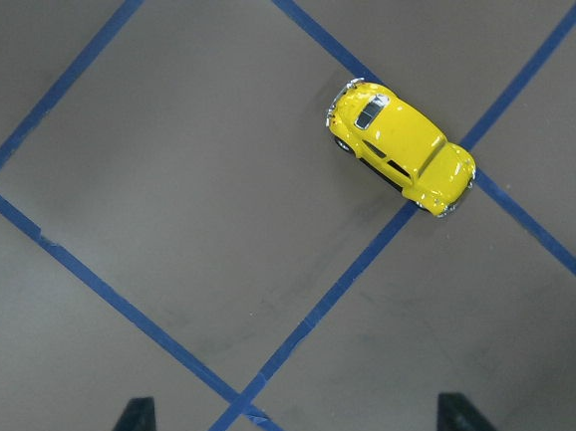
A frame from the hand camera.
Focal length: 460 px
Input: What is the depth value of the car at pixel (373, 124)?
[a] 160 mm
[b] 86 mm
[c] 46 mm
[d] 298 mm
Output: [d]
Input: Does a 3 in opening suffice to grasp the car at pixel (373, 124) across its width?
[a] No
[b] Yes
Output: [b]
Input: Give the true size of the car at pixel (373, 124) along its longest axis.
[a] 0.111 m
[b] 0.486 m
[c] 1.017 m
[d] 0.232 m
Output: [a]
